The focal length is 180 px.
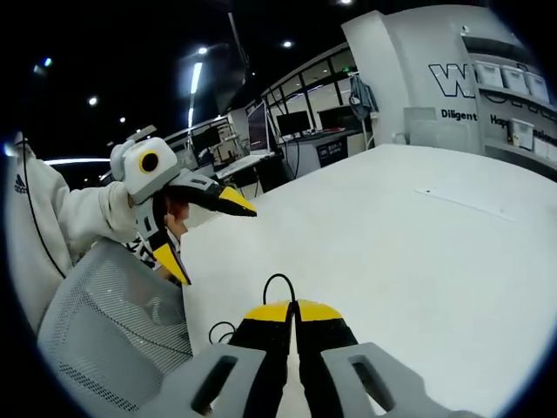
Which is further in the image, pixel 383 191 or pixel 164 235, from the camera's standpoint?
pixel 383 191

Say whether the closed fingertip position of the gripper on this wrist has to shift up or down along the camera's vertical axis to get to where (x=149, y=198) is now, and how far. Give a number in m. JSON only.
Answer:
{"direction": "up", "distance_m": 0.082}

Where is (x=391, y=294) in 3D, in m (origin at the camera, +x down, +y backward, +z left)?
(0.104, -0.193, -0.134)

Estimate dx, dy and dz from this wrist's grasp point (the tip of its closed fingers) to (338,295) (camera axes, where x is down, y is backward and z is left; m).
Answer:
(0.047, -0.097, -0.064)

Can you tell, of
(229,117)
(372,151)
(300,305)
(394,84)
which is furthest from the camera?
(229,117)

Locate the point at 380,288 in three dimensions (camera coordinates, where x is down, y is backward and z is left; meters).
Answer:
(0.100, -0.208, -0.125)

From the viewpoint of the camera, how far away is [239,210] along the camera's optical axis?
0.204 metres

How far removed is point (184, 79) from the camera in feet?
8.142

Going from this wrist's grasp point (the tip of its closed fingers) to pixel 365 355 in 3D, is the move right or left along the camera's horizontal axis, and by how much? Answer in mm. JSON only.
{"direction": "right", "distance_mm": 23}

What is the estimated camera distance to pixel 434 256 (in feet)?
0.694

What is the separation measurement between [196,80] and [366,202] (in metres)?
3.641

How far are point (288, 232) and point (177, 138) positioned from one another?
6.026 meters

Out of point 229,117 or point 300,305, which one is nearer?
point 300,305

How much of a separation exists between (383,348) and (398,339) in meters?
0.020

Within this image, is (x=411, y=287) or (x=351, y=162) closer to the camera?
(x=411, y=287)

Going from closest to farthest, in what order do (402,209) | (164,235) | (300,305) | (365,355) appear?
(365,355)
(300,305)
(164,235)
(402,209)

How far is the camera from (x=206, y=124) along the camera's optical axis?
4855mm

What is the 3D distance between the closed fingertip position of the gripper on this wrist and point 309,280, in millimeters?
144

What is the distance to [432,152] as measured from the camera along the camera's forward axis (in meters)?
0.648

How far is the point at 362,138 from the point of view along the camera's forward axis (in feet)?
7.679

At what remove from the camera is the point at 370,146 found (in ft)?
7.880

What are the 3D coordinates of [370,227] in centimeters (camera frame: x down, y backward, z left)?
(2.7, -33.0, -16.1)

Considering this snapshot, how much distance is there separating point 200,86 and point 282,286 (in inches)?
176.67

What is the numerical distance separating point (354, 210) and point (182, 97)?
4610 millimetres

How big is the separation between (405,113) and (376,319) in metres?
2.462

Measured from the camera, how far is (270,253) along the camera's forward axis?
13.69 inches

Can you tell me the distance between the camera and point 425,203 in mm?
337
